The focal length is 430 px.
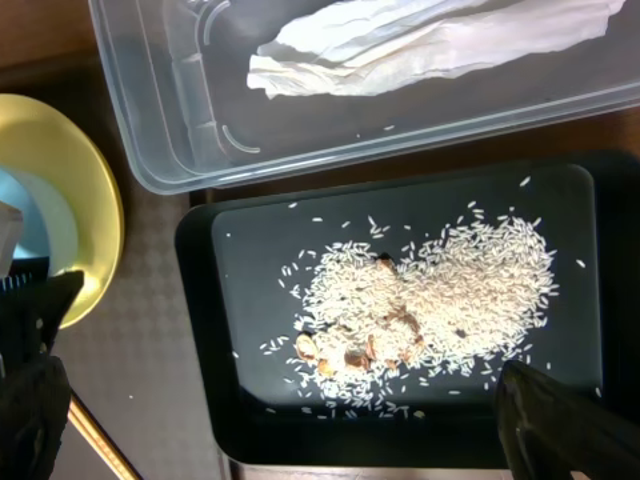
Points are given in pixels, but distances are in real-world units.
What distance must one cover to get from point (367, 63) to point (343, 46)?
18mm

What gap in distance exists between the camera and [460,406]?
31.4cm

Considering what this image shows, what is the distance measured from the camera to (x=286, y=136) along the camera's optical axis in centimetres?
29.1

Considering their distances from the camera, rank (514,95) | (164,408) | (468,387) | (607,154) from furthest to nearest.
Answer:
(164,408) > (468,387) > (514,95) > (607,154)

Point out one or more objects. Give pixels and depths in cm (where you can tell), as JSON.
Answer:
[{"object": "clear tub", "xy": [174, 120]}, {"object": "white napkin", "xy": [427, 48], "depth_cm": 25.2}]

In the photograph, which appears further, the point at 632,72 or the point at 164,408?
the point at 164,408

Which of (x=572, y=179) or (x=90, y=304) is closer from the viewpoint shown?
(x=572, y=179)

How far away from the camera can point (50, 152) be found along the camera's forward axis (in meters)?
0.31

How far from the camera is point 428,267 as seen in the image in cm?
29.6

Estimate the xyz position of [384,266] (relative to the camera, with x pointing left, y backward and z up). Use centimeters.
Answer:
(-4.3, -29.9, -1.8)

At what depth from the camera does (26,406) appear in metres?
0.08

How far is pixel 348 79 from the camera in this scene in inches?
10.29

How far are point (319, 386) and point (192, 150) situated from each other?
196 mm

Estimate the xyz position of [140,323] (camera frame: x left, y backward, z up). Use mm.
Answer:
(144, -334, -67)

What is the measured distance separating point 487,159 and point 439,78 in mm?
59

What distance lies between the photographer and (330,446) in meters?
0.32

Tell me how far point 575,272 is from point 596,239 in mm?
24

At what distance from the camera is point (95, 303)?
317mm
